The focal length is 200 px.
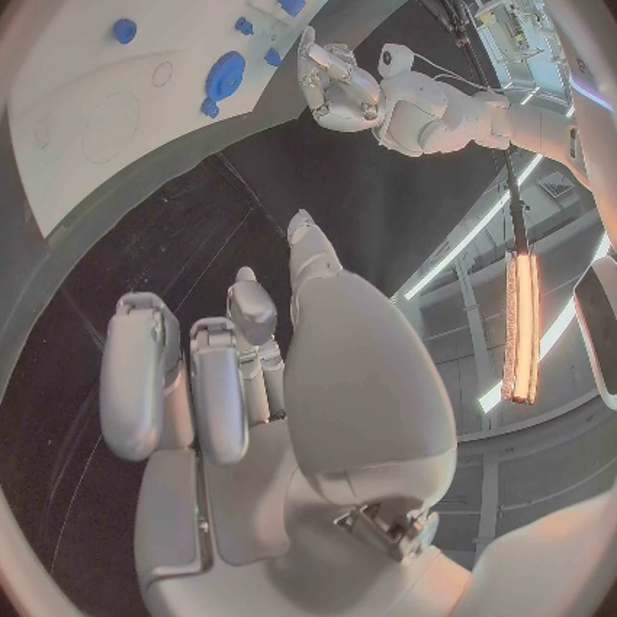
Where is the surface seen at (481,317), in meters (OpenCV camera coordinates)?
(2.119, 0.101, 1.864)

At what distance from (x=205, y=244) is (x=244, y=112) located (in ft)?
2.145

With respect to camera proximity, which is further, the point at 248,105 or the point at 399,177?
the point at 399,177

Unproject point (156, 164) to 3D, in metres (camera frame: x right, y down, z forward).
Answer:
(-0.221, -0.166, 0.201)

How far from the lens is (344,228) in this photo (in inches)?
45.98

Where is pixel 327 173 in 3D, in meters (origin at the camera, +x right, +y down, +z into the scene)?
(0.108, -0.603, 0.992)

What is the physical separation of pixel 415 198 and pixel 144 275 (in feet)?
4.668

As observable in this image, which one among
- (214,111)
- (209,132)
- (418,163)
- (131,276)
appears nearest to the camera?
(214,111)

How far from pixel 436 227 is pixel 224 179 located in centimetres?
132.4

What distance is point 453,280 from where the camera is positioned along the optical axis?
244.3cm

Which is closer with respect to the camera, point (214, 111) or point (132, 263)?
point (214, 111)

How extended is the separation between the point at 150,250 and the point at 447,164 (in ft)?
5.110

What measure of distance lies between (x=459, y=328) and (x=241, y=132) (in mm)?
3105

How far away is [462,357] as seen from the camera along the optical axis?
2.263 metres

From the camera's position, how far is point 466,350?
2.212 metres

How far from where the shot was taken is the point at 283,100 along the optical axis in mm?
414

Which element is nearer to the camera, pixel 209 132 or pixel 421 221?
pixel 209 132

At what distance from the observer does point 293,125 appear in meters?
0.861

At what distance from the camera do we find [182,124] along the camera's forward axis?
0.183m

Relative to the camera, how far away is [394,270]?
4.240 ft

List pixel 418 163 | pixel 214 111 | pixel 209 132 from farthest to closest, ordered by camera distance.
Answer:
pixel 418 163 → pixel 209 132 → pixel 214 111

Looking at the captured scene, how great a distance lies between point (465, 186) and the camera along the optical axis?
88.6 centimetres

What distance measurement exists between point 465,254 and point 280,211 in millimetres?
2837
